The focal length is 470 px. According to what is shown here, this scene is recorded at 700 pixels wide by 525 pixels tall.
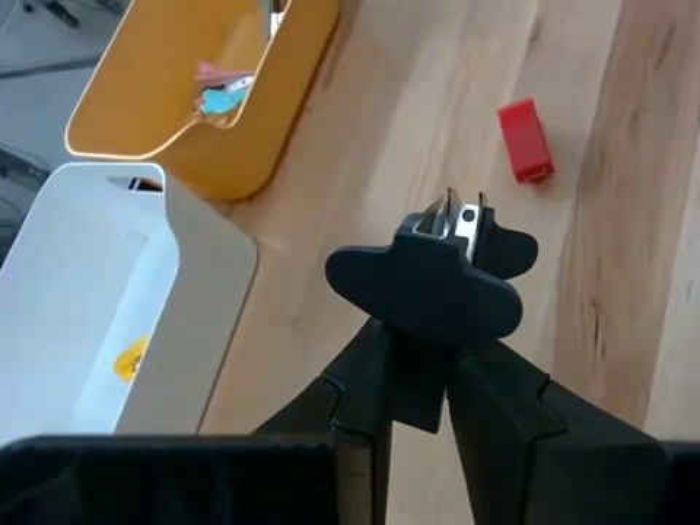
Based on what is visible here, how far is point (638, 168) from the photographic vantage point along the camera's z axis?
0.20 meters

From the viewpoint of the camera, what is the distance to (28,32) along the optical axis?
3628mm

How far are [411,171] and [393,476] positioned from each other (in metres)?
0.16

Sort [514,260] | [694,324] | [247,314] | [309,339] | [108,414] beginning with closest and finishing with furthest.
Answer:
[514,260] → [694,324] → [309,339] → [247,314] → [108,414]

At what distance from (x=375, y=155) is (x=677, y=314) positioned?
0.18 meters

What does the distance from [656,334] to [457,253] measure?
13.8 centimetres

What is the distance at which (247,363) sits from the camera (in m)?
0.28

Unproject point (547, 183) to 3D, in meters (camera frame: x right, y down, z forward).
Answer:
(0.094, -0.038, 0.220)

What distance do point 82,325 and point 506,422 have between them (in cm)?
35.4

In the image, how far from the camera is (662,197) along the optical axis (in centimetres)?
18.9

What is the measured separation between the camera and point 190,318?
264 mm

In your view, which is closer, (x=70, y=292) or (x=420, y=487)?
(x=420, y=487)

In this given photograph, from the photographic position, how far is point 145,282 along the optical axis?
35.8cm

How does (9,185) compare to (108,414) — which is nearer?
(108,414)

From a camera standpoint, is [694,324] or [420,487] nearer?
[694,324]

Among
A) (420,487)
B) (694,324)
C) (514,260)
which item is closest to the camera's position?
(514,260)

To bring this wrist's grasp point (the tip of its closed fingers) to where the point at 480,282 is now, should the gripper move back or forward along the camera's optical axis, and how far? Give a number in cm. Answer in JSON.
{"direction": "back", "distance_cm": 2.6}

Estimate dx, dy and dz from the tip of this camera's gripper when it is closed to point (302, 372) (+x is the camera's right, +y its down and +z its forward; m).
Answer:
(-0.042, 0.040, 0.149)

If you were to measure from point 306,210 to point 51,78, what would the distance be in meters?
3.58

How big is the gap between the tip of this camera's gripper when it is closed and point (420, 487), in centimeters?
12.2

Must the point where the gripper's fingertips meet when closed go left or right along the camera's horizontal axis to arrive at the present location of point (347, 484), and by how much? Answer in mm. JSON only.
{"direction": "left", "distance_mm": 16}

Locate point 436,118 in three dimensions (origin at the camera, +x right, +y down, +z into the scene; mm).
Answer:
(50, -83, 271)

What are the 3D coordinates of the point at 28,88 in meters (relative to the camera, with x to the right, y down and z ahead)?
(-2.155, -1.170, 3.270)

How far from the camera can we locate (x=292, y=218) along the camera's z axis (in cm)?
30.5

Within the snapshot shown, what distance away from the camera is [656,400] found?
0.17 m

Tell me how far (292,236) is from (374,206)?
0.06m

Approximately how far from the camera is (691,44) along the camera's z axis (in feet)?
0.67
